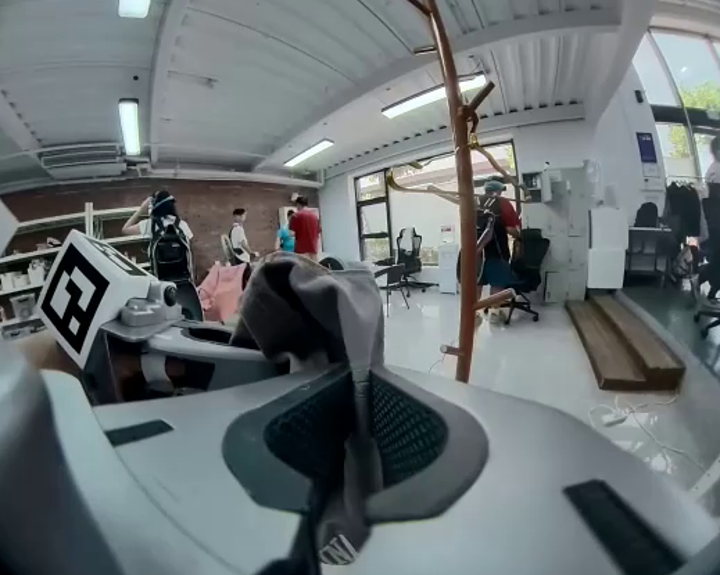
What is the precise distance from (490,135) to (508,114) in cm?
45.3

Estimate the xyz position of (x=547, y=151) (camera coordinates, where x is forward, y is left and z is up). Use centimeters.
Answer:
(200.0, -274.2, 189.2)

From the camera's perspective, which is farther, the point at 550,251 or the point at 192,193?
the point at 192,193

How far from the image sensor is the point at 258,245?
408.2cm

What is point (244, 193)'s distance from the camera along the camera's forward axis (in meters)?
3.692

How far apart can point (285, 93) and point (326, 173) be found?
2.816m

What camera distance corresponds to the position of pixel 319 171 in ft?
15.023

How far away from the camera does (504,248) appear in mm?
1755

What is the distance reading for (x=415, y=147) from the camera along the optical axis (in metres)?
3.284

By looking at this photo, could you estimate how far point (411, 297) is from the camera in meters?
3.524

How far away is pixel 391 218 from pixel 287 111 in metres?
2.855

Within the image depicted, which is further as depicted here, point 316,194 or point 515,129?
point 316,194

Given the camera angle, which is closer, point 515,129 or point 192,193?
point 515,129

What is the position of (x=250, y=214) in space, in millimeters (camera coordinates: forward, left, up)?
(3864, 2275, 1465)

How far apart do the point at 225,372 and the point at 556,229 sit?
331.5 centimetres

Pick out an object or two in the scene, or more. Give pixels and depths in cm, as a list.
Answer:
- rack (465,189): 34.9 cm

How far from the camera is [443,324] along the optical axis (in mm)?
2383

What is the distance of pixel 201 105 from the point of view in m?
1.604
